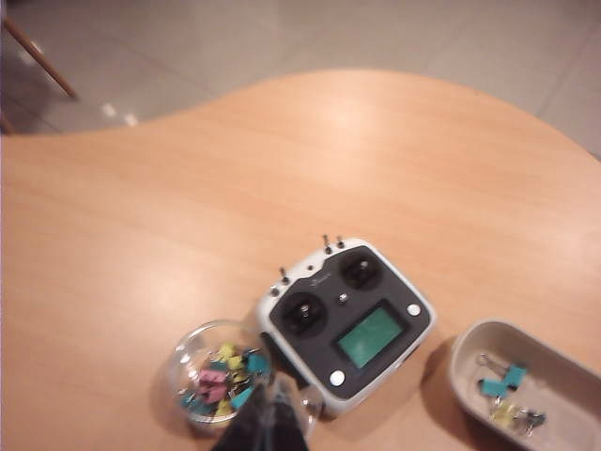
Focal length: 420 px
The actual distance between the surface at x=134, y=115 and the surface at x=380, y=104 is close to 143 cm.
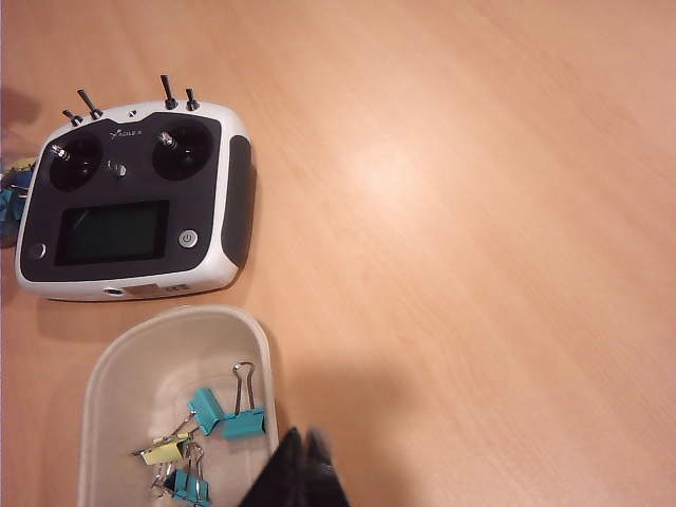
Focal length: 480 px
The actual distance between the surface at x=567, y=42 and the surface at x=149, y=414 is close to 42 cm.
